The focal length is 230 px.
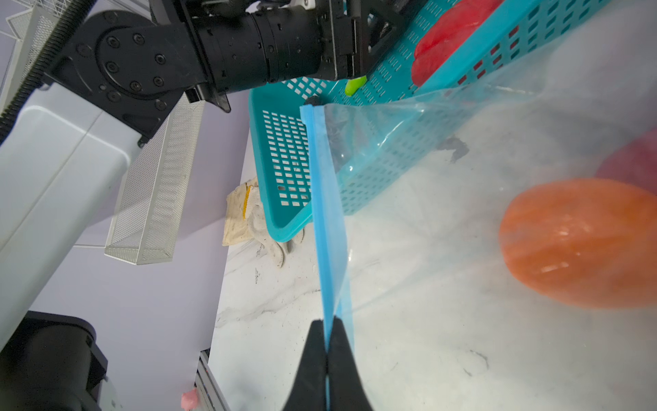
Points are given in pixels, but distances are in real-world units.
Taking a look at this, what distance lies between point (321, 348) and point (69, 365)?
0.24 meters

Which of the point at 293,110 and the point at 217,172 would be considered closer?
the point at 293,110

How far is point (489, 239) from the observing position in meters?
0.18

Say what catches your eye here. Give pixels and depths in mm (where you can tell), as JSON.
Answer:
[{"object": "blue zipper", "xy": [324, 213]}, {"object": "orange toy", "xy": [582, 245]}, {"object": "zip-top bag", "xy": [444, 271], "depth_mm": 205}]

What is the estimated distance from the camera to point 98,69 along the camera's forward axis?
0.14 meters

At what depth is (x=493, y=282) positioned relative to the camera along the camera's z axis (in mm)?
177

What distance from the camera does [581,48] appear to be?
16.4cm

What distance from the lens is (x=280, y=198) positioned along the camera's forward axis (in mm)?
262

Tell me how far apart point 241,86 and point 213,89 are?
0.079ft

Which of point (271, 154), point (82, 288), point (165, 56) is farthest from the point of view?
point (82, 288)

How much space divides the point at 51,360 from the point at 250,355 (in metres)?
0.30

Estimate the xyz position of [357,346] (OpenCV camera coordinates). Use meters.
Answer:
(0.037, 0.154, 0.258)

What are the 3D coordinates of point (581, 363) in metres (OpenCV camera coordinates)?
(0.155, 0.093, 0.139)

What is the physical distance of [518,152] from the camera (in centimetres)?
18.0

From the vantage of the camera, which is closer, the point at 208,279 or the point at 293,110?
the point at 293,110

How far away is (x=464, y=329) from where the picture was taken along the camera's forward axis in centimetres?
18.6

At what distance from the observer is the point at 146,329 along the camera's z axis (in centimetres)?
52.8

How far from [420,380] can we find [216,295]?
57.3 centimetres
